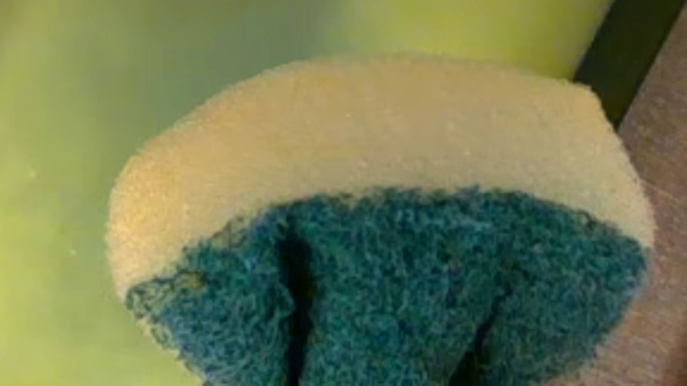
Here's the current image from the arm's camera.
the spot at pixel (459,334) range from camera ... 72 mm
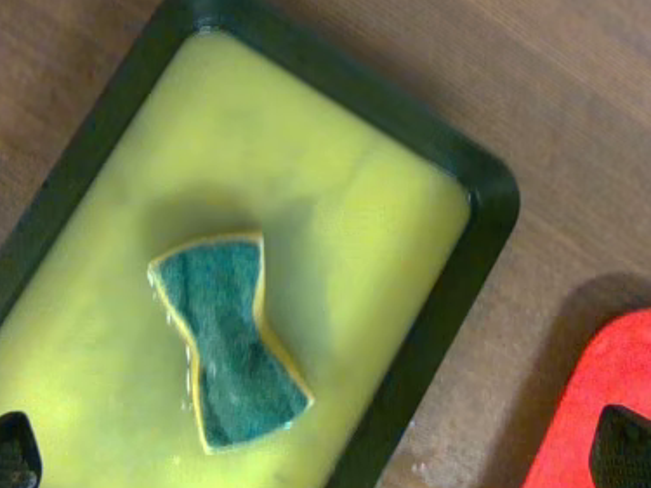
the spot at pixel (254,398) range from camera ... 248 mm
